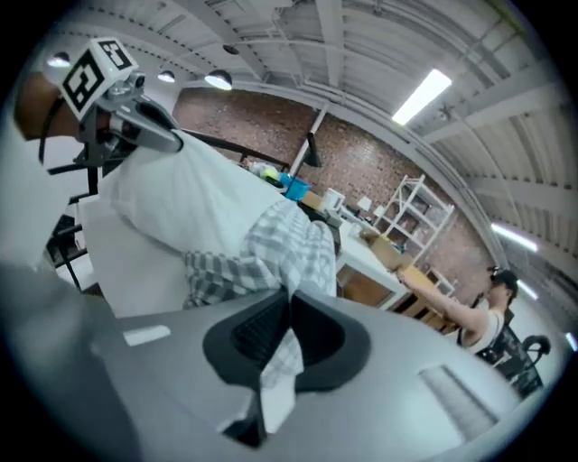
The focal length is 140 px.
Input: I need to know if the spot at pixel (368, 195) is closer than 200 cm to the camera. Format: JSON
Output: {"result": false}
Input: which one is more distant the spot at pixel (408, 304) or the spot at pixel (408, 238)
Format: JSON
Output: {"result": "spot at pixel (408, 238)"}
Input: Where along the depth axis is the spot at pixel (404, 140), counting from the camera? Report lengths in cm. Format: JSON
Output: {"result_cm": 203}
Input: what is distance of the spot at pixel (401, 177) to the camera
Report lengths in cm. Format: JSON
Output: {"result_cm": 229}
